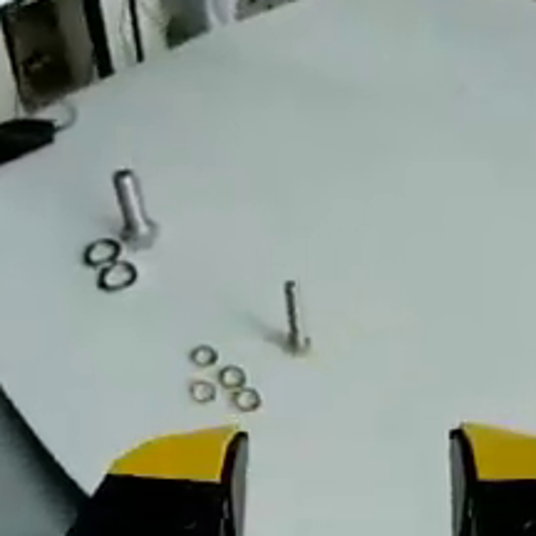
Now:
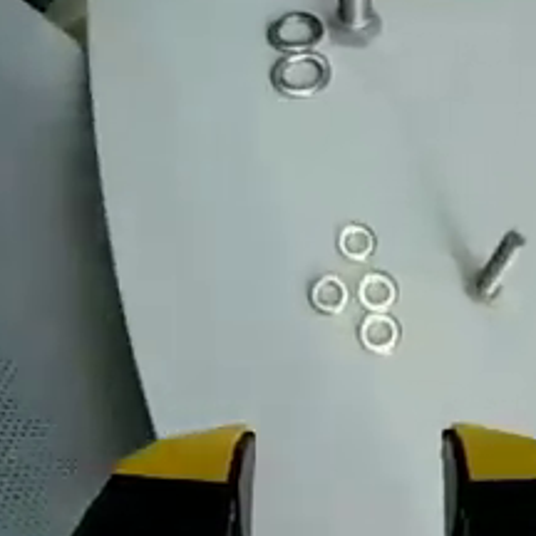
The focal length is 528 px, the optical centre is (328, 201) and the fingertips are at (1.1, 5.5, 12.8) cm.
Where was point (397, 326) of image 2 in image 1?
[256, 393]
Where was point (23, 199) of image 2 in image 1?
out of view
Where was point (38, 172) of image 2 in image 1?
out of view
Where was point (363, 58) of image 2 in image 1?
[155, 251]
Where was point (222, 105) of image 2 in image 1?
[68, 312]
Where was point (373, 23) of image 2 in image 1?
[153, 228]
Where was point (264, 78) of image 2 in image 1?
[93, 287]
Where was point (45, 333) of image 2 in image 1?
out of view
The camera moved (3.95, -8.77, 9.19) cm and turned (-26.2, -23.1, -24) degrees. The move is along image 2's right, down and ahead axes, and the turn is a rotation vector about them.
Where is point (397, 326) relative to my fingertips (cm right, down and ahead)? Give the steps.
In image 1: (256, 393)
Lens distortion: noticeable, but triangulation still works here
Without the rotation = (256, 393) rotated by (26.2, 23.1, 24) degrees = (449, 149)
Disparity in y = 149 - 326 = -177 px
Pixels from centre = 149 - 201 = -52 px
Depth = (focal length * move down - pixels from centre * move ahead) / disparity = (528 * (-8.77) - (-52) * 9.19) / (-177) = (-4630.56 - (-477.88)) / (-177) = -4152.68 / (-177) = 23.5 cm
Right of the camera: about 3.1 cm
Down from the camera: about 5.7 cm
Offset = (right, down, depth) - fingertips = (3.1, 5.7, 23.5) - (1.1, 5.5, 12.8) = (2.0, 0.2, 10.7) cm
If I closed now, would that point be between the fingertips? no
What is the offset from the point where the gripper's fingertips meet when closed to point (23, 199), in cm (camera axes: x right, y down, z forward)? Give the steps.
In image 1: out of view, so can't triangulate
Estimated depth: about 25.8 cm
Right of the camera: about -17.0 cm
Down from the camera: about -0.1 cm
Offset = (right, down, depth) - fingertips = (-17.0, -0.1, 25.8) - (1.1, 5.5, 12.8) = (-18.1, -5.6, 13.0) cm
If I closed now, would that point be between the fingertips? no
